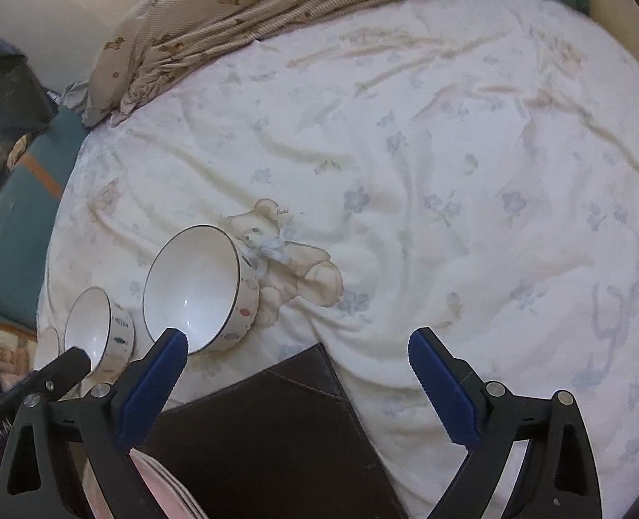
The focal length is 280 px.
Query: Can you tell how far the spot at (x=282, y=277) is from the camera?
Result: It's roughly 23.9 centimeters from the lens.
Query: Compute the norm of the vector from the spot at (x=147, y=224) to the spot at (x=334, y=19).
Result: approx 55.0 centimeters
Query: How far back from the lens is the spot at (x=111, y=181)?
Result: It's 45.0 centimeters away.
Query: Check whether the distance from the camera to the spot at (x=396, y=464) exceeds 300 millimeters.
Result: No
